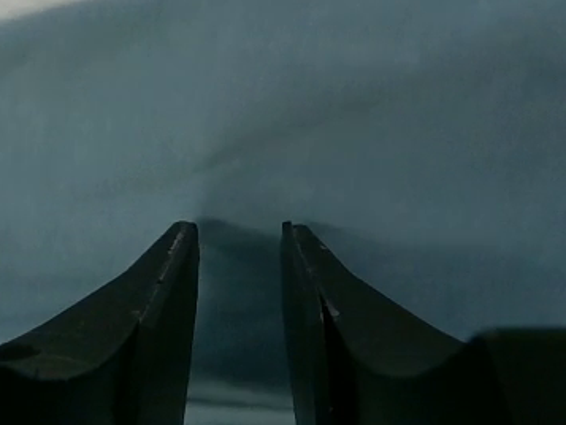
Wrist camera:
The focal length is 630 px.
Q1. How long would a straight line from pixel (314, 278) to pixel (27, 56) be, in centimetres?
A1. 9 cm

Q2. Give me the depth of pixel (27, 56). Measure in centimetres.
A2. 15 cm

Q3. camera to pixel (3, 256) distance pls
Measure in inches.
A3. 6 in

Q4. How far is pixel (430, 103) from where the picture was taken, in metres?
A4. 0.15 m

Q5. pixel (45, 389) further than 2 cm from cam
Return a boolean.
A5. true

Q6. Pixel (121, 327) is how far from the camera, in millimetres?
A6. 84 mm

